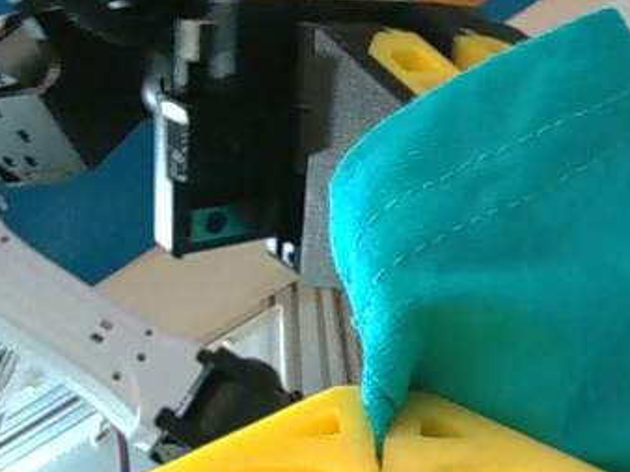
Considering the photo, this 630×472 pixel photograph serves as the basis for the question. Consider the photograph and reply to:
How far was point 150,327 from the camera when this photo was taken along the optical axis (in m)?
0.487

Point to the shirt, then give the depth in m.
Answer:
(621, 331), 0.090 m

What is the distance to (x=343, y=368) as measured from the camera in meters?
0.665

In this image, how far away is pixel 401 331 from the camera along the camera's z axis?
3.18 inches

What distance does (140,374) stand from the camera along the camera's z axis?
47.2 cm

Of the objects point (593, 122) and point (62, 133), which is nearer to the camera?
point (593, 122)

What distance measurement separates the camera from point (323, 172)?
0.509ft

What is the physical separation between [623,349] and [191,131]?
0.109m

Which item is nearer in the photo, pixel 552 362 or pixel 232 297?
pixel 552 362

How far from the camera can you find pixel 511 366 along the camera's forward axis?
8.6 cm

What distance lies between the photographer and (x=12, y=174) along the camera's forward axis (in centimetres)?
30.2

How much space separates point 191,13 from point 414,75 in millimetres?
109

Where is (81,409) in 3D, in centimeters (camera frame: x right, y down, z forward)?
(-27.4, 20.2, 91.1)

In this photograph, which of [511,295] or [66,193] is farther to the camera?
[66,193]

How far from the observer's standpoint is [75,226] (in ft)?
2.548

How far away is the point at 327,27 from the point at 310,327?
1.984ft

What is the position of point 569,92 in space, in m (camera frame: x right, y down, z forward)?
(0.032, -0.018, 0.088)

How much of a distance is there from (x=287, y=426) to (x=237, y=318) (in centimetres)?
76.7
